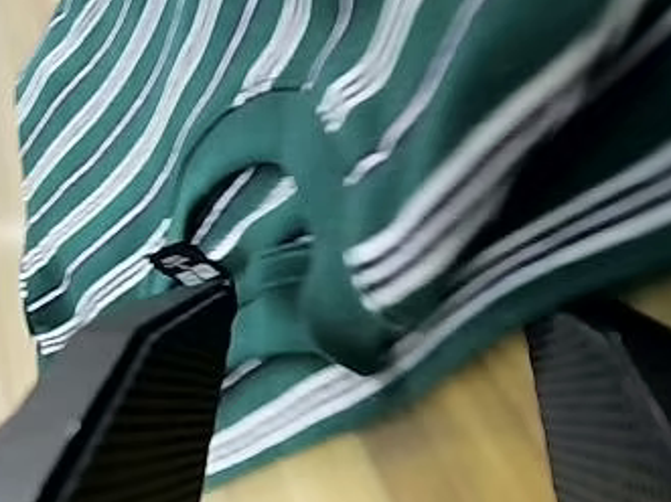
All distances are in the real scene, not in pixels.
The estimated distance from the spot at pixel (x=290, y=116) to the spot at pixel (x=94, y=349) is 76 mm.
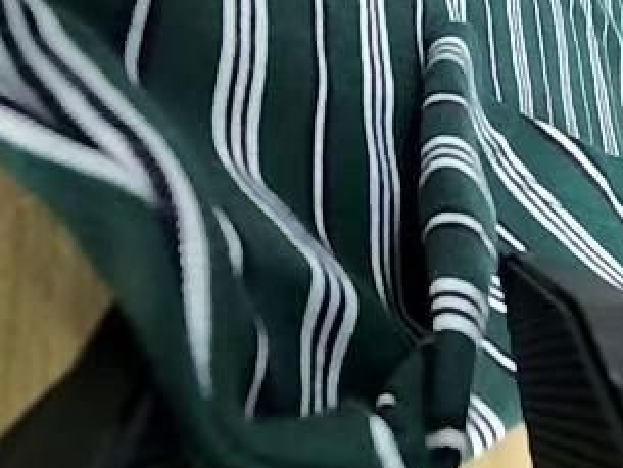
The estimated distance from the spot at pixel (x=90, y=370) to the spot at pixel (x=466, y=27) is 145 mm.
